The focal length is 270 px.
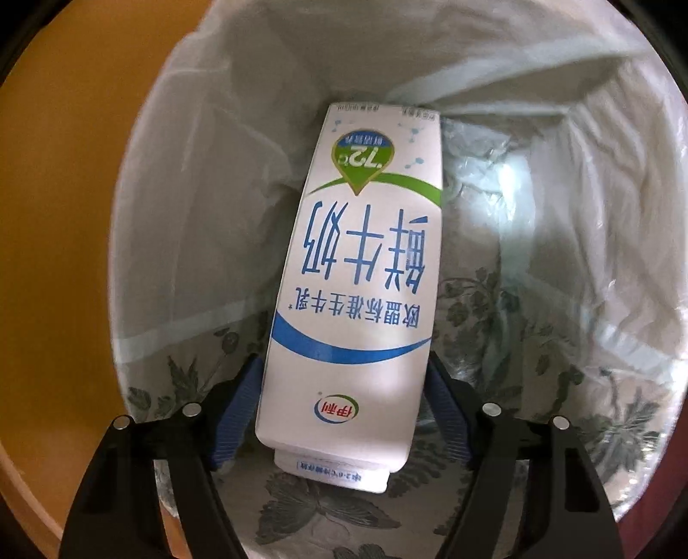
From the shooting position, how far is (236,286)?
0.122 meters

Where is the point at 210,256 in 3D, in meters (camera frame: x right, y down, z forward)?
(-0.055, -0.014, 0.102)

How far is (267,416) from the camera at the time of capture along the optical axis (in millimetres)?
95

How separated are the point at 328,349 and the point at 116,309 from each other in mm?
79

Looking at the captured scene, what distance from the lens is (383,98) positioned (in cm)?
12.9

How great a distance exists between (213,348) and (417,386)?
93 mm

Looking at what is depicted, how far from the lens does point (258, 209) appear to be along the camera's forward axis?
121 millimetres

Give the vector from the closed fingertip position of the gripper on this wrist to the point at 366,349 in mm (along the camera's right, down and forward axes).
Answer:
(10, -12, -35)

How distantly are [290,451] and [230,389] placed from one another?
0.038 metres

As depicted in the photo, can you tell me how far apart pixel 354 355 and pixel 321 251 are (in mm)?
43

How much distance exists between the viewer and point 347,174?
0.362ft

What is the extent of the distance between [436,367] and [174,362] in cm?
10.7

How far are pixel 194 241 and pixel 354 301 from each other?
67 mm

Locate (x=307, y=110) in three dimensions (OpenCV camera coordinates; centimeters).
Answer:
(-1.9, -10.3, 12.7)

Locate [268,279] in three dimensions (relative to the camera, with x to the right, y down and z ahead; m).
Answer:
(-0.039, -0.005, 0.141)

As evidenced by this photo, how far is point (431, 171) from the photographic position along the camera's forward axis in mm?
106

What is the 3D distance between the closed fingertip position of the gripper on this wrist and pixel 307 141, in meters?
0.123

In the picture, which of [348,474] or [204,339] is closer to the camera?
[348,474]

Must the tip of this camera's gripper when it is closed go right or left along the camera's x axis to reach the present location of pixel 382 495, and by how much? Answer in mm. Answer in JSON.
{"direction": "right", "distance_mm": 22}

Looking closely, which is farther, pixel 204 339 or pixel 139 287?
pixel 204 339

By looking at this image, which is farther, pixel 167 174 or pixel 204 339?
pixel 204 339

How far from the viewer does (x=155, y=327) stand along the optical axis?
0.082 m

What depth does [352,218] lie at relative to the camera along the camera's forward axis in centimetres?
10.7

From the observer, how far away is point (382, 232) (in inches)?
4.10

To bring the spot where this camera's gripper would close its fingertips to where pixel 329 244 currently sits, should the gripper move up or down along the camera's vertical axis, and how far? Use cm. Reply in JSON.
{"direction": "up", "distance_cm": 5.3}
